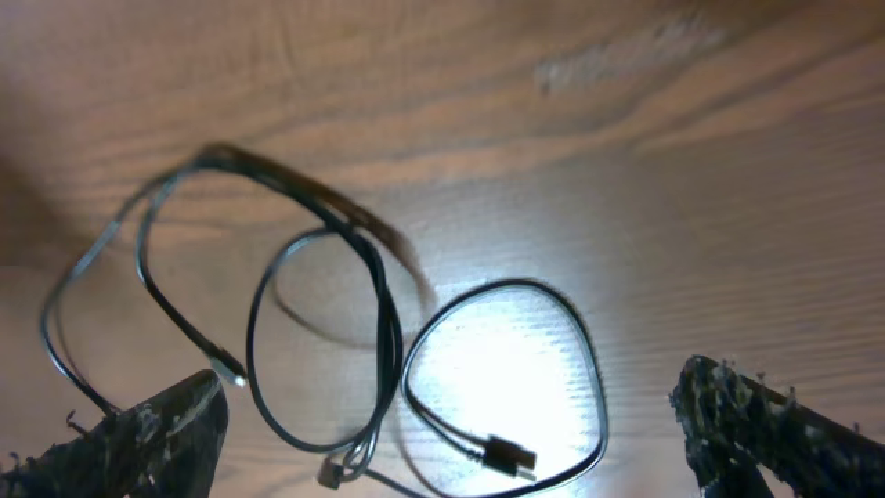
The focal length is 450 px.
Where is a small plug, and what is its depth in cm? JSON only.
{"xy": [508, 457], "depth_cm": 28.2}
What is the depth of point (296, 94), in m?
0.25
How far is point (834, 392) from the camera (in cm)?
22.6
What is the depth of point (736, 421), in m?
0.07
